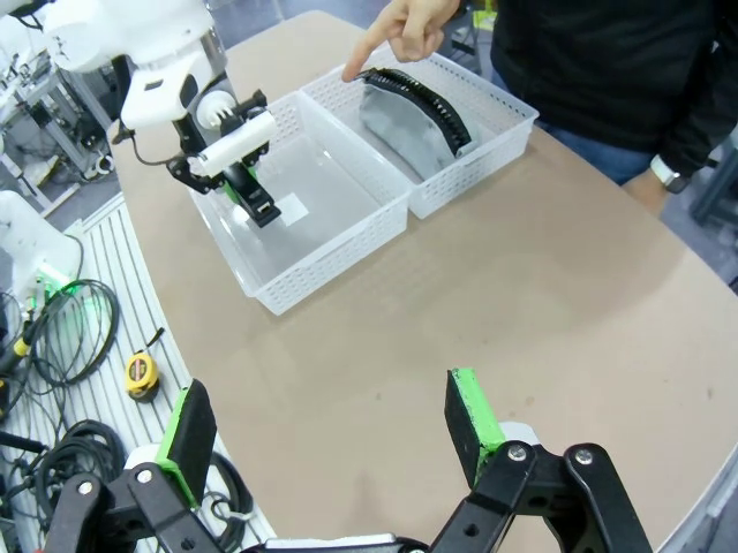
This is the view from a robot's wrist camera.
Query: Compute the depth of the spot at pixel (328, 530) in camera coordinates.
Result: 14.9 inches
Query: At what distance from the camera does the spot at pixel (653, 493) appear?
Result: 11.5 inches
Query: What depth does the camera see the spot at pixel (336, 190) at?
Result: 22.6 inches
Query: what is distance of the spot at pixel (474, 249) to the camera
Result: 20.2 inches
